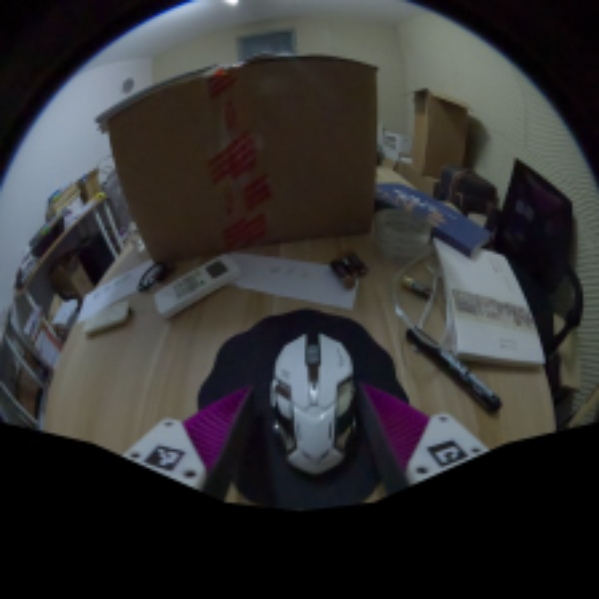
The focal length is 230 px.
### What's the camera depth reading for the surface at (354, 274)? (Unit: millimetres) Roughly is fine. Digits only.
316

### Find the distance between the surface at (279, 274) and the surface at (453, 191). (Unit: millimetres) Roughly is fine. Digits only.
1568

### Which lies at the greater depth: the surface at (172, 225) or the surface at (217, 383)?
surface at (172, 225)

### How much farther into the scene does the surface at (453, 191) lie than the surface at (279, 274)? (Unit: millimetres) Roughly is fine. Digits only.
883

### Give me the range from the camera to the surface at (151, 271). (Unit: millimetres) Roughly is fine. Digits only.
363

